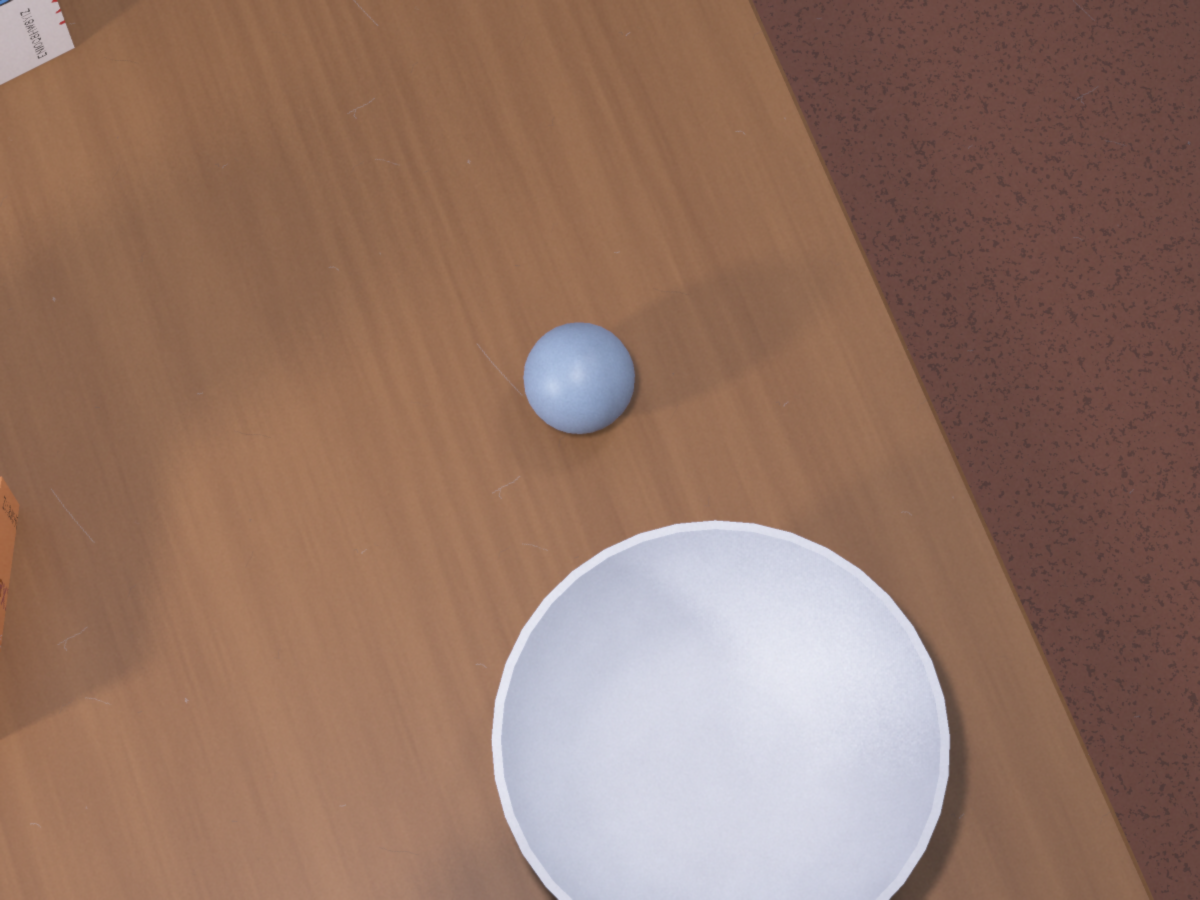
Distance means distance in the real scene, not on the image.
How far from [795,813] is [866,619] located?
0.071 m

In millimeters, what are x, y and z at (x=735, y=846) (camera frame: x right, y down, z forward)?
(46, 136, 889)

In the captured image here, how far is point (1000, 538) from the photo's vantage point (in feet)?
5.983

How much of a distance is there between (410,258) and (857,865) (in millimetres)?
280

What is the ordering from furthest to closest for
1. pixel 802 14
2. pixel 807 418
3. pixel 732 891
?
pixel 802 14
pixel 807 418
pixel 732 891

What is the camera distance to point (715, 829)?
0.891 metres

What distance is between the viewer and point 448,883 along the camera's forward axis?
88.8 centimetres

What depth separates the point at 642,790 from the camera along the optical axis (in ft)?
2.938

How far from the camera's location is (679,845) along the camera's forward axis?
0.889 meters

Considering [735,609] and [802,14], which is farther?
[802,14]

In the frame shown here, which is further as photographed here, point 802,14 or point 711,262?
point 802,14

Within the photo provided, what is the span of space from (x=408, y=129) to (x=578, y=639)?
21.8 cm

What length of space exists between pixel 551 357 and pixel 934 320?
1.002 meters

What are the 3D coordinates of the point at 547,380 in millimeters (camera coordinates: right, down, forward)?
(-18, -24, 913)

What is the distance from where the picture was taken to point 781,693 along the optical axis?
90.7cm

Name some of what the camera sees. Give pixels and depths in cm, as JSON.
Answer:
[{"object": "bowl", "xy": [720, 725], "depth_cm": 90.4}]

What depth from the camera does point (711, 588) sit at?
90.4cm

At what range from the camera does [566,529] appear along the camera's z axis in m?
0.932
